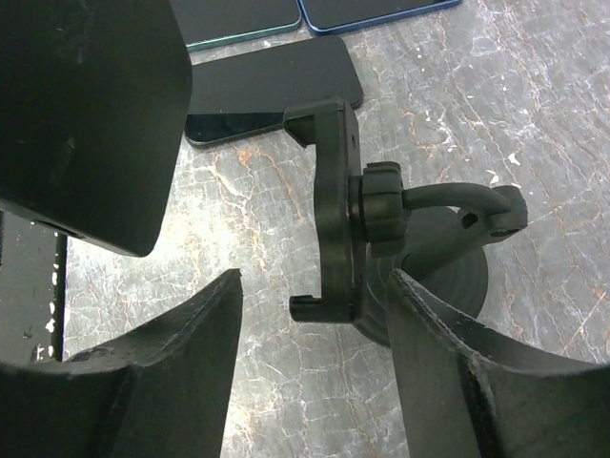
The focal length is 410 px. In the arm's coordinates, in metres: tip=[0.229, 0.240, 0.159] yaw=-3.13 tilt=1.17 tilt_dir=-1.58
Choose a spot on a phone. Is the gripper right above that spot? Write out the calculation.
Phone: pixel (262, 81)
Spot straight below the gripper: (313, 276)
Error right in the picture ≈ -0.036 m
Error up in the picture ≈ 0.183 m
Picture right, in the arm's axes = (cos(yaw), sin(yaw)) = (cos(-3.13), sin(-3.13)) = (-1.000, -0.012)
Picture up, in the arm's axes = (-sin(yaw), cos(yaw)) = (0.012, -1.000)
Move = error right * picture right + error up * picture up = -0.036 * (-1.000, -0.012) + 0.183 * (0.012, -1.000) = (0.038, -0.183) m
Target = tip + move = (0.229, 0.240) + (0.038, -0.183) = (0.267, 0.057) m
Length of the move = sqrt(0.038^2 + (-0.183)^2) = 0.187 m
Lined up (within 0.02 m)? 0.187 >= 0.02, so no
